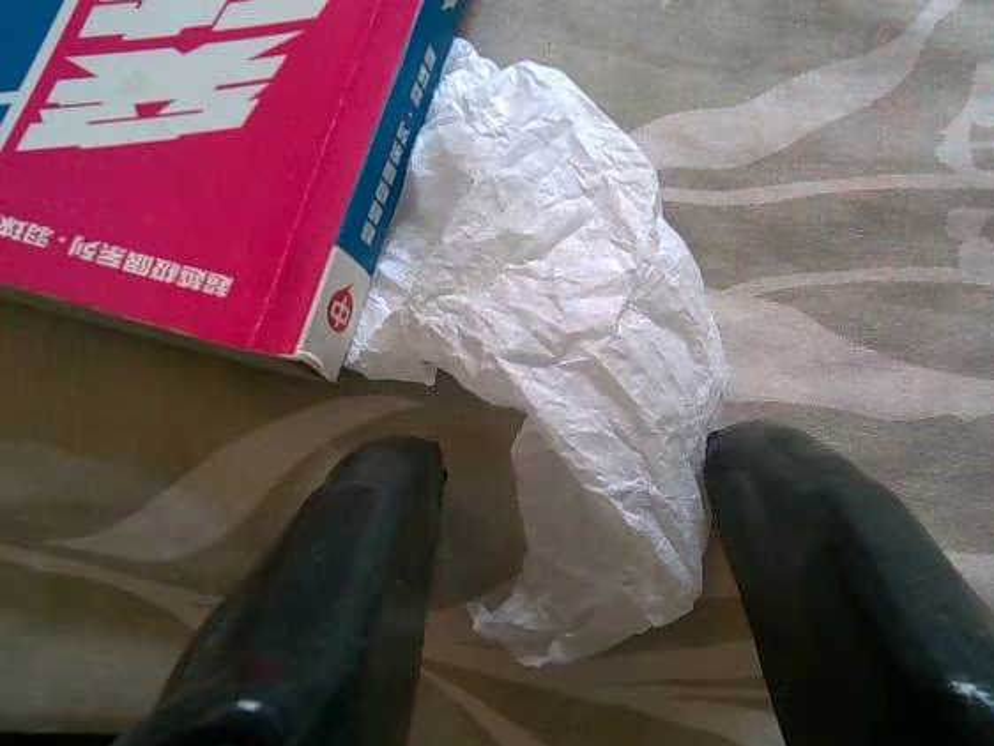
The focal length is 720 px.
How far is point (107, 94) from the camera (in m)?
0.097
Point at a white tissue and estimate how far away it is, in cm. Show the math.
Pixel: (536, 278)
Edge pixels: (432, 110), (660, 624)
Apparent size = √((660 − 432)² + (624 − 110)²) = 562 px
Real size ≈ 8.1 cm
Distance from the camera = focal length × real size / apparent size = 720 × 8.1 / 562 = 10.4 cm
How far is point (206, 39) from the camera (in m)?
0.099
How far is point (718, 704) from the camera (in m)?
0.103
